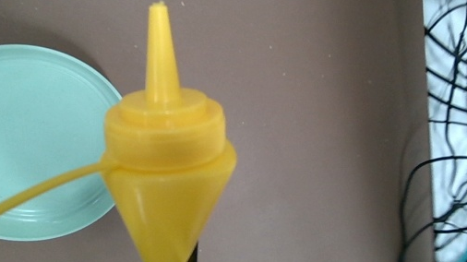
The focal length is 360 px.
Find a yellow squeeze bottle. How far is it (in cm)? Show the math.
Position in the image: (170, 158)
Opposite edges: (110, 192), (234, 152)
Apparent size = sqrt((234 - 110)^2 + (192 - 152)^2) = 130 px
Physical size ≈ 4.1 cm
Depth = focal length * physical size / apparent size = 360 * 4.1 / 130 = 11.4 cm
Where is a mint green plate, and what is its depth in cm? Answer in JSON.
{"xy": [6, 117], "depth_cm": 33.2}
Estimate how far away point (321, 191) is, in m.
0.490
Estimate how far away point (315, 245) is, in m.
0.527
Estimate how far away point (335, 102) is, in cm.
44.1
